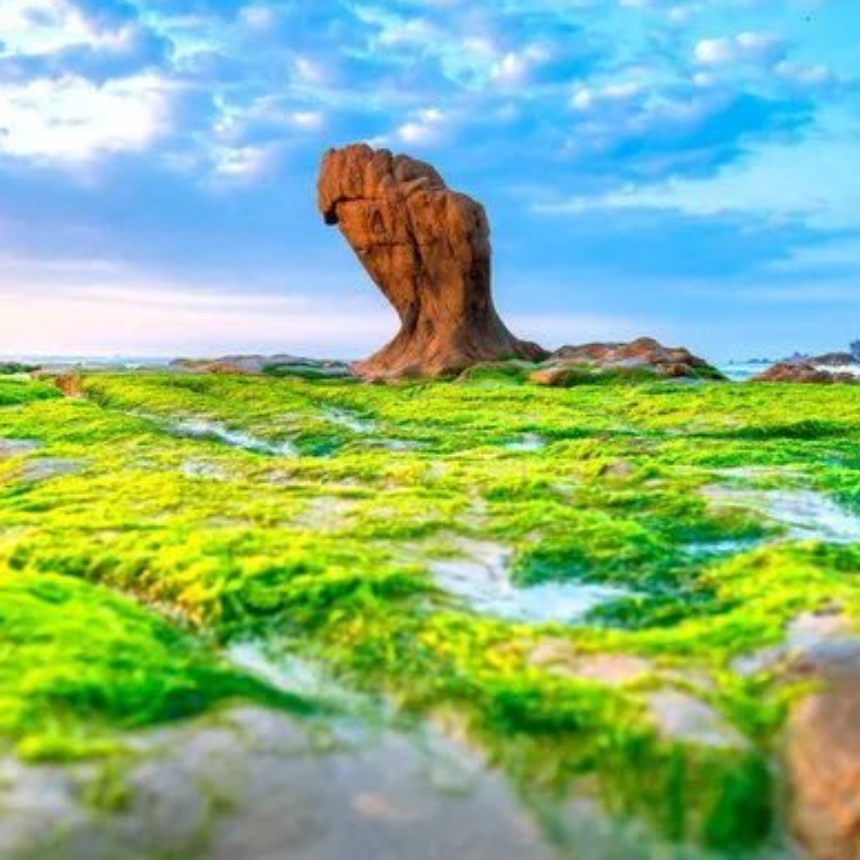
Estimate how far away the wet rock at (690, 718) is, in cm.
227.7
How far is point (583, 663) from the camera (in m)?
2.639
